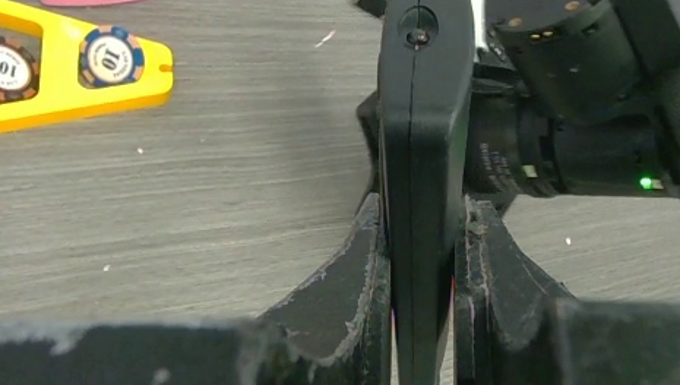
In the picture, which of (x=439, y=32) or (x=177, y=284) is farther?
(x=177, y=284)

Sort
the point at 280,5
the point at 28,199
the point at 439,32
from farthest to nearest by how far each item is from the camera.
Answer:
the point at 280,5, the point at 28,199, the point at 439,32

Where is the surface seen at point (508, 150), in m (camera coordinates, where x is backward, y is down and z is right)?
(-0.288, -0.020, 0.079)

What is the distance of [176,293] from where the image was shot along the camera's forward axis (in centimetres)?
37.3

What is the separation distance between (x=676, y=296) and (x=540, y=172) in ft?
0.93

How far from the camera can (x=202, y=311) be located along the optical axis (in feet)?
1.23

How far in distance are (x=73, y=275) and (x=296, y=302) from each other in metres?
0.30

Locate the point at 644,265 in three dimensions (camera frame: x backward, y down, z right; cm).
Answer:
(-48.3, 6.0, 24.4)

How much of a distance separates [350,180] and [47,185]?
17.6cm

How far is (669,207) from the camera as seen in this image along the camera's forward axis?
1.707 ft

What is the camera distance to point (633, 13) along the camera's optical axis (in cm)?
19.7

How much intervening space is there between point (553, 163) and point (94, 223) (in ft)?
0.82

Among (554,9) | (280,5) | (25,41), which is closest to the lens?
(554,9)

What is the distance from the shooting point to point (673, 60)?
8.15 inches

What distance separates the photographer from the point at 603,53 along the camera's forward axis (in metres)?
0.21

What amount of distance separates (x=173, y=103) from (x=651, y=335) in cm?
40.9

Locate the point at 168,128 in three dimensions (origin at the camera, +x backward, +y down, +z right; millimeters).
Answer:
(-411, -41, -104)

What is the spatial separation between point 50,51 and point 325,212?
18.7 cm

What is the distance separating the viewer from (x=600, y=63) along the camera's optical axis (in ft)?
0.69

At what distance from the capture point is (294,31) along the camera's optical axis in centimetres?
47.1

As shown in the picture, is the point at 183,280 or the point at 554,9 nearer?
the point at 554,9

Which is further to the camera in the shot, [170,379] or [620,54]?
[620,54]

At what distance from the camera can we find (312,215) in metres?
0.42
